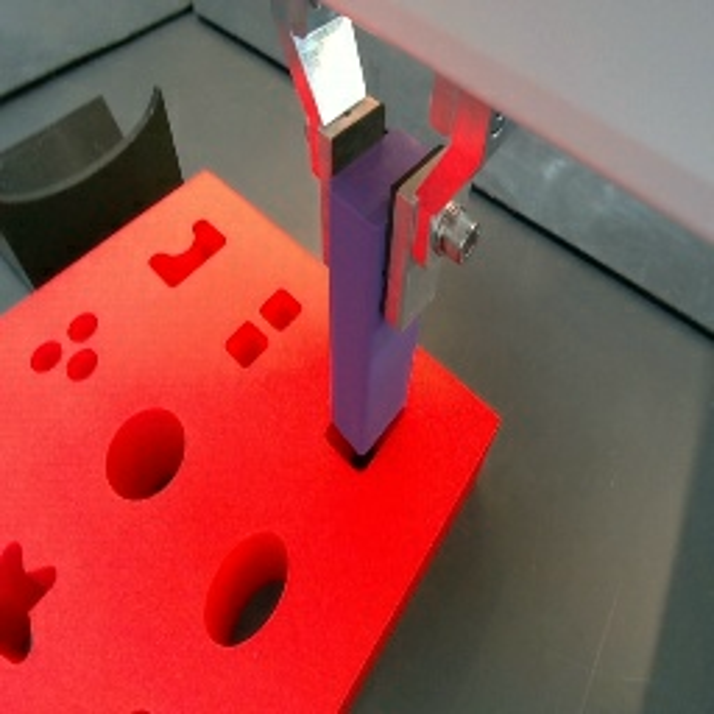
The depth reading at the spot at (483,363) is 28.7 centimetres.
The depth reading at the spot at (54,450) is 19.6 centimetres.
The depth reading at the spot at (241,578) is 19.3 centimetres.
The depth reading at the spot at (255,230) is 26.9 centimetres.
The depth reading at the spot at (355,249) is 13.2 centimetres.
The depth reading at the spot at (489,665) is 20.5 centimetres.
